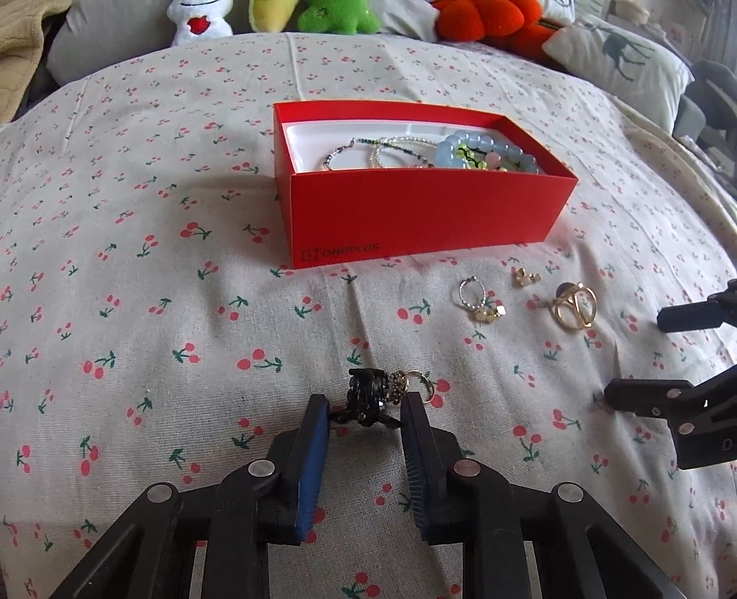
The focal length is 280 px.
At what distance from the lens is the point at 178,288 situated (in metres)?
0.153

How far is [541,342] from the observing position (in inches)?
6.54

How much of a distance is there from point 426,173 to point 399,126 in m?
0.088

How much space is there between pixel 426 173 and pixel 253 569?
0.160 meters

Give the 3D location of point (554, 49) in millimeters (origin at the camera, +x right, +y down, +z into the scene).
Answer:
(473, -665, 573)

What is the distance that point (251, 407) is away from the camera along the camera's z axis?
0.126 m

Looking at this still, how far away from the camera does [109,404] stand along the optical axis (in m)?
0.113

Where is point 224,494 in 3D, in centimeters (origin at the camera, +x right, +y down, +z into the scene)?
(-3.3, 4.2, 6.5)

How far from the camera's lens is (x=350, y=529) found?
10.1cm

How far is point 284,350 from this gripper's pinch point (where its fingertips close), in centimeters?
4.3

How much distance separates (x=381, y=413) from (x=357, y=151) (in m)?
0.151

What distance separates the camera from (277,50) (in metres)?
0.342

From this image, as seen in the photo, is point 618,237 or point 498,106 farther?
point 498,106

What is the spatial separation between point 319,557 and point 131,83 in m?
0.512

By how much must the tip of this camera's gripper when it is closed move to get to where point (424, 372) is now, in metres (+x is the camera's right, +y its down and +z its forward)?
(0.025, -0.007, 0.017)

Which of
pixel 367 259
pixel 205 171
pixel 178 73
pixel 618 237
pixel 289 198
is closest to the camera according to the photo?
pixel 289 198

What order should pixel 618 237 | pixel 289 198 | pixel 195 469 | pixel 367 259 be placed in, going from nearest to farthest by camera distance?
pixel 195 469 → pixel 289 198 → pixel 367 259 → pixel 618 237

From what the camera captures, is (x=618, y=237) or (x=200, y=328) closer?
(x=200, y=328)

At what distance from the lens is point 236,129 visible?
251 millimetres

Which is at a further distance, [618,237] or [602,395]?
[618,237]

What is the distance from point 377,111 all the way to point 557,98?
1.439ft

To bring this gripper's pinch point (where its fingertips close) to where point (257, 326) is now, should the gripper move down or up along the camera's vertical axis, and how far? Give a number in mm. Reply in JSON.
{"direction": "up", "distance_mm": 27}

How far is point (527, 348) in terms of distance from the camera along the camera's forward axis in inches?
6.42

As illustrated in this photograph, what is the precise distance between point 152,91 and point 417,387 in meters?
0.437

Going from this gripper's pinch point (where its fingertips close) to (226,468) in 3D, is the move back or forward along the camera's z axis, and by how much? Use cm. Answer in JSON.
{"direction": "back", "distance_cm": 2.0}

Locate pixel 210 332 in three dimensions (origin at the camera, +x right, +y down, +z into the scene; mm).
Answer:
(-71, 10, 142)

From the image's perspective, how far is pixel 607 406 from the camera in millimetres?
141
